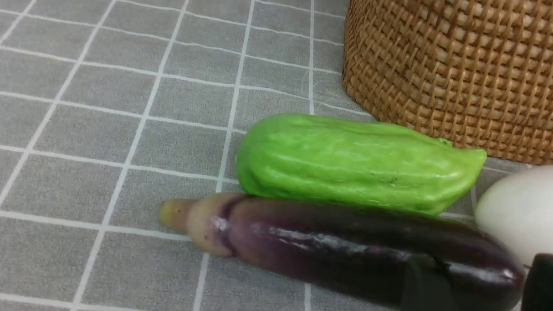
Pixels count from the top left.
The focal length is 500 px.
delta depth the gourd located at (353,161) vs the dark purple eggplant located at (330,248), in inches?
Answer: 1.4 inches
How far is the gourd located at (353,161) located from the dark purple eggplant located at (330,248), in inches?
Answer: 2.1 inches
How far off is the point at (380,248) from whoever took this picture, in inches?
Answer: 7.9 inches
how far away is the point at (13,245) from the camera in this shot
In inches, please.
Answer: 9.0 inches
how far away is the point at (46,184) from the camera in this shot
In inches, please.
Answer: 10.1 inches
